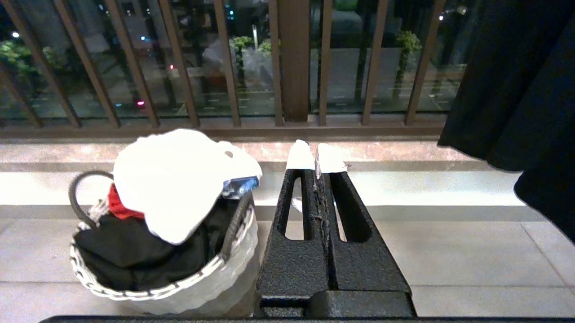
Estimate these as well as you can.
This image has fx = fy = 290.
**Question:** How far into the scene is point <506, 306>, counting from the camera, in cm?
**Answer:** Estimated at 77.6 centimeters.

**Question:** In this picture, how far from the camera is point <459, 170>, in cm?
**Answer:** Maybe 83.5 centimeters.

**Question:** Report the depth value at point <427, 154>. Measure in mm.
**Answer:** About 838 millimeters.

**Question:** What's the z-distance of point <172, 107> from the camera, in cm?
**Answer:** Point <172, 107> sits about 89.2 centimeters away.

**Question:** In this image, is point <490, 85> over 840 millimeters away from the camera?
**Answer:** No

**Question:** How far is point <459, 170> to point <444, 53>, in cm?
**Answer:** Around 32.8 centimeters, point to point.

